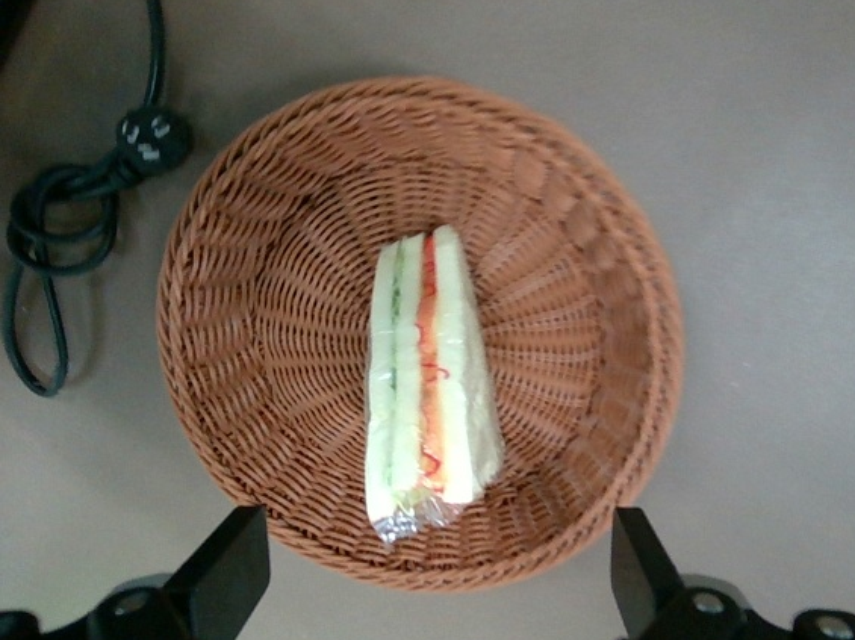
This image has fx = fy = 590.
Only counting the approach direction, the sandwich @ (429, 388) is forward of the fingertip plane by 11.8 cm.
From the hand's current position, the sandwich @ (429, 388) is to the left.
